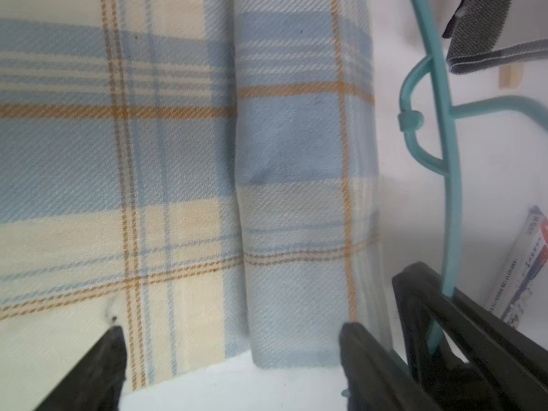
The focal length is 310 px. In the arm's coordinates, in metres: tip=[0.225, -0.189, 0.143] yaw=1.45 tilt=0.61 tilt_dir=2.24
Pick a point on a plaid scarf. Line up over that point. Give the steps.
Plaid scarf: at (88, 158)
Going straight down, the gripper lands at: (157, 235)
Error right in the image ≈ -0.039 m
Error up in the image ≈ 0.049 m
Image right, in the arm's axes = (cos(yaw), sin(yaw)) = (cos(1.45), sin(1.45)) = (0.121, 0.993)
Image up, in the arm's axes = (-sin(yaw), cos(yaw)) = (-0.993, 0.121)
Move = error right × image right + error up × image up = -0.039 × (0.121, 0.993) + 0.049 × (-0.993, 0.121) = (-0.053, -0.033) m
Target = tip + move = (0.225, -0.189) + (-0.053, -0.033) = (0.172, -0.222) m
Distance to move = √((-0.053)² + (-0.033)²) = 0.062 m
Already lined up (within 0.02 m)? 0.062 ≥ 0.02, so no
